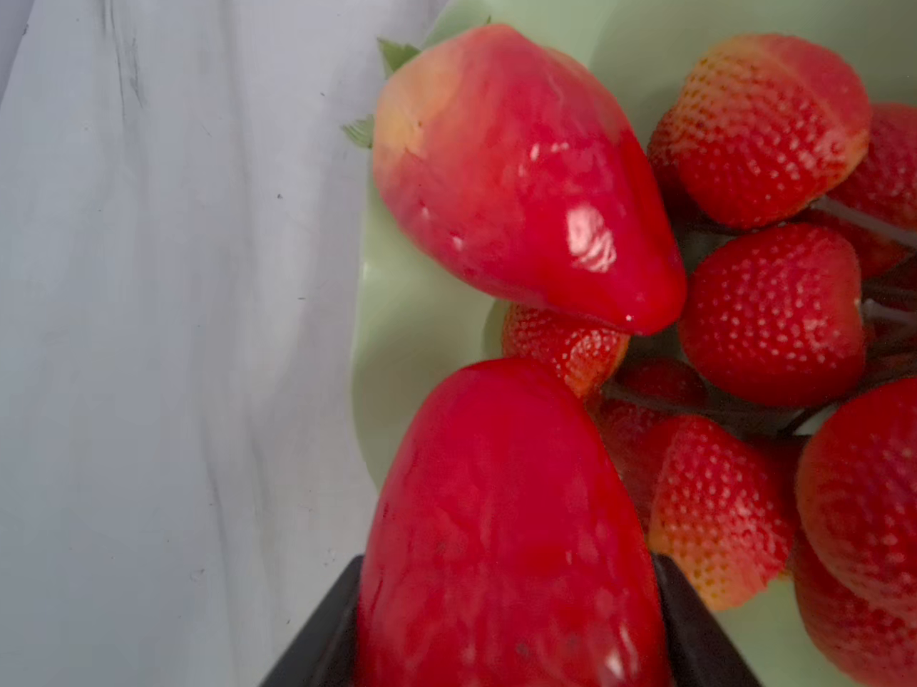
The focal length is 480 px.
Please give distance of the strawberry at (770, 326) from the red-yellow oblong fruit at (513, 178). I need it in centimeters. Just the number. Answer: 5.8
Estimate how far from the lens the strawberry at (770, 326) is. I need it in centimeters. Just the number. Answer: 9.7
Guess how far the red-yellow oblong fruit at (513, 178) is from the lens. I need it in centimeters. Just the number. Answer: 8.9
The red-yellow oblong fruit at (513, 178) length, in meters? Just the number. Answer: 0.069
